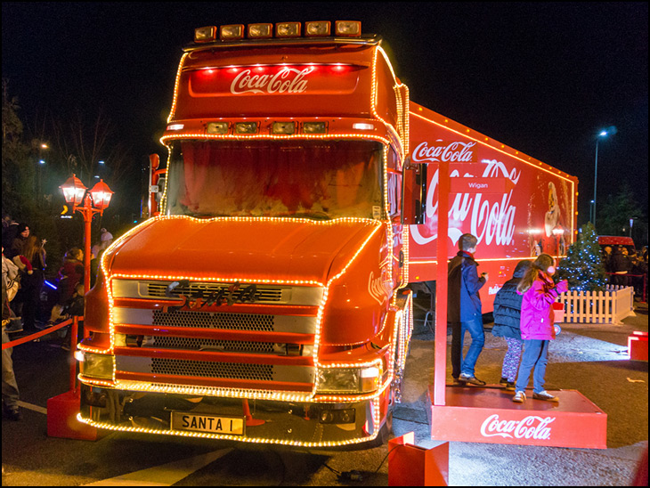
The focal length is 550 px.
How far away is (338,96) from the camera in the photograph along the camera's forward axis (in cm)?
554

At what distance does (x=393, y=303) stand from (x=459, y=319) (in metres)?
1.91

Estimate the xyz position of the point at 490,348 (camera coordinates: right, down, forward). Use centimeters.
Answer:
(313, 198, 1050)

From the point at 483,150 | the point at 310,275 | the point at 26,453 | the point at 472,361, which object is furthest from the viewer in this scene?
the point at 483,150

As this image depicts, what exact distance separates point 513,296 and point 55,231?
18701 mm

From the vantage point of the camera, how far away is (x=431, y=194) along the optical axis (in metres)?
9.42

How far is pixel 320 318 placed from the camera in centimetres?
418

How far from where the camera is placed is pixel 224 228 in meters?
4.99

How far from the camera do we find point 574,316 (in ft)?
46.1

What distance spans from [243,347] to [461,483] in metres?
2.13

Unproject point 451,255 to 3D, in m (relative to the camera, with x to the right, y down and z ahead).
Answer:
(2.33, 0.20, 10.20)

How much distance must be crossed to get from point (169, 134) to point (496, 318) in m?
4.55

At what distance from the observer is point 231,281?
4.29m

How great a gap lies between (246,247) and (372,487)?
220 cm

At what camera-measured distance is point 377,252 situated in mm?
4816

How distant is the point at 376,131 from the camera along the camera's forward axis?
5367mm

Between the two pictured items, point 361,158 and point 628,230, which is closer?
point 361,158

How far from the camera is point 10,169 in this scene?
27469mm

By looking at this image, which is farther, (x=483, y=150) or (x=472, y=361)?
(x=483, y=150)

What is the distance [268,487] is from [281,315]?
1451mm

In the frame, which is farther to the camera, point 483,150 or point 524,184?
point 524,184

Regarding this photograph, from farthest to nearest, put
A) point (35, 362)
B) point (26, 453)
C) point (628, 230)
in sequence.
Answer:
point (628, 230) > point (35, 362) > point (26, 453)

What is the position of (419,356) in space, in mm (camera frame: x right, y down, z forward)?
(1639, 1946, 9578)
